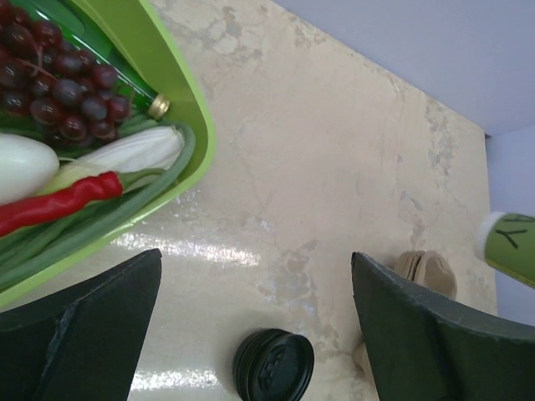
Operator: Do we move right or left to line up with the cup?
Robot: Right.
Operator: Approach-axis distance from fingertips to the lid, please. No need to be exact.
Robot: 3 centimetres.
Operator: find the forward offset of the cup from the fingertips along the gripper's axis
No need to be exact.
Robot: 11 centimetres.
